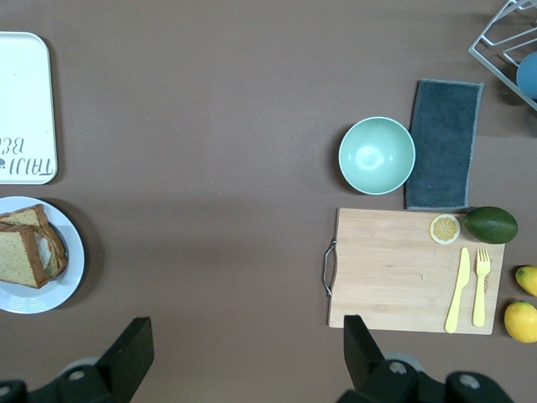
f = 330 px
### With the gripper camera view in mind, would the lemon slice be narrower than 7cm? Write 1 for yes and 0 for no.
1

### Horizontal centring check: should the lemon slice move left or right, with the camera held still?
left

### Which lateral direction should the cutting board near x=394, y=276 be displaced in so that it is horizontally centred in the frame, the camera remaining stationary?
left

